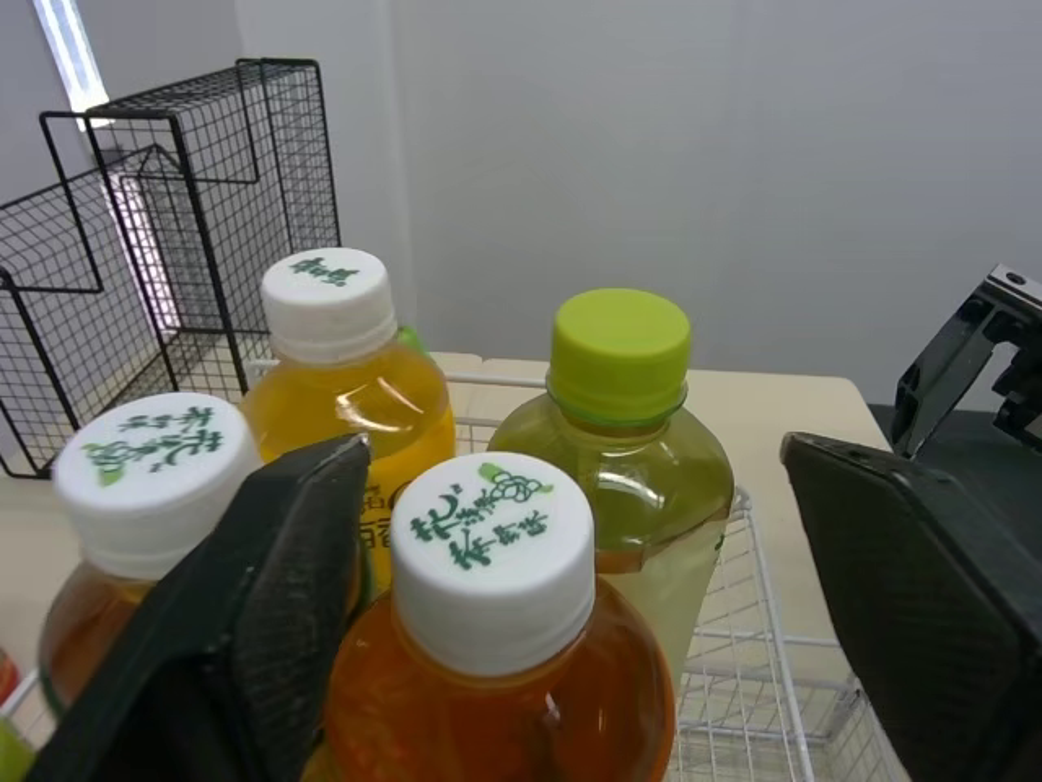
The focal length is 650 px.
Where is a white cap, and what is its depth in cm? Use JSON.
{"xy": [490, 528], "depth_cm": 9.5}
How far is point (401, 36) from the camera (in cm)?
103.6
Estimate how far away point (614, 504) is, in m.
0.146
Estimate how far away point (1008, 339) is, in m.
0.205
